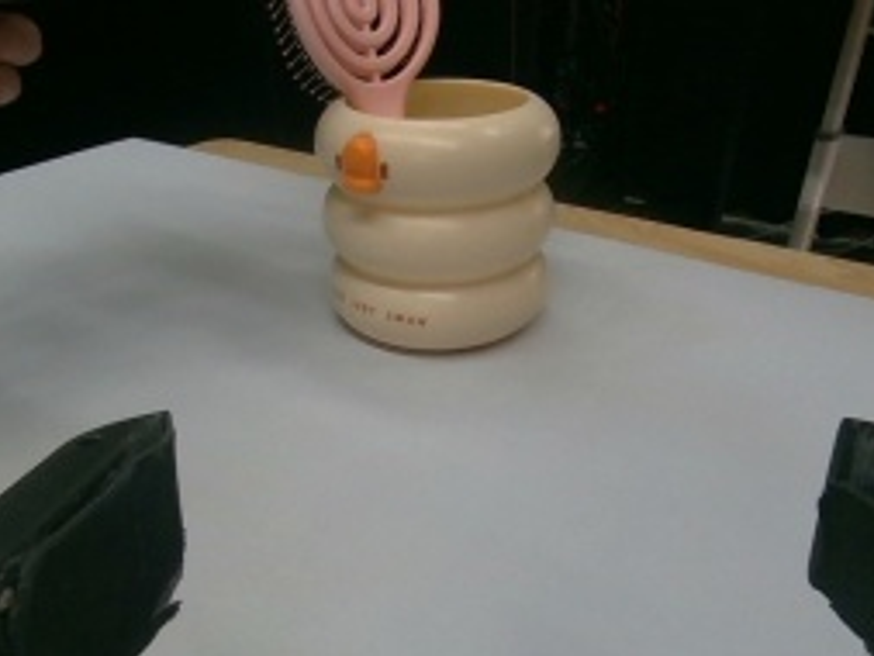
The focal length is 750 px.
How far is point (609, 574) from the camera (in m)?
0.224
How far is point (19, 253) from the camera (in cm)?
44.0
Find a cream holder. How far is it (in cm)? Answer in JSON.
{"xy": [440, 201], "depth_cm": 29.1}
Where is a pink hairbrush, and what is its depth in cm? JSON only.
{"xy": [367, 39], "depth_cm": 28.1}
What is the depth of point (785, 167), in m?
1.861
